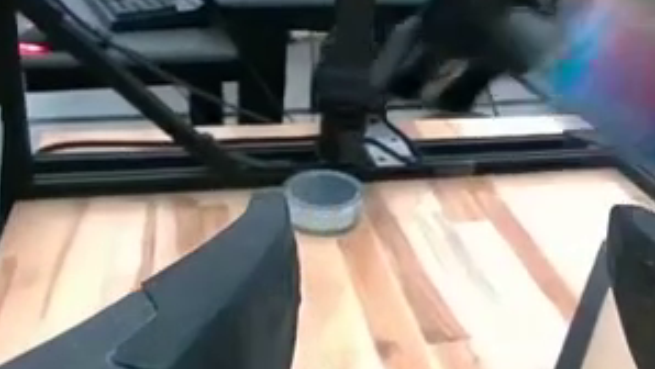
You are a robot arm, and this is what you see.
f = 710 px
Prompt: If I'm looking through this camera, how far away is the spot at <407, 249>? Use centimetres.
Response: 73.3

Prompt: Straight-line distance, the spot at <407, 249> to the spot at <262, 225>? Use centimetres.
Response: 64.4

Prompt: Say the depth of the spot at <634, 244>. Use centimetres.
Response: 9.4

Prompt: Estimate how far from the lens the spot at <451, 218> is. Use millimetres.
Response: 788

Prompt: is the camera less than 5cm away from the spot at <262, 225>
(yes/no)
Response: No.

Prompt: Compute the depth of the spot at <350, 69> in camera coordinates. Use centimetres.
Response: 78.5

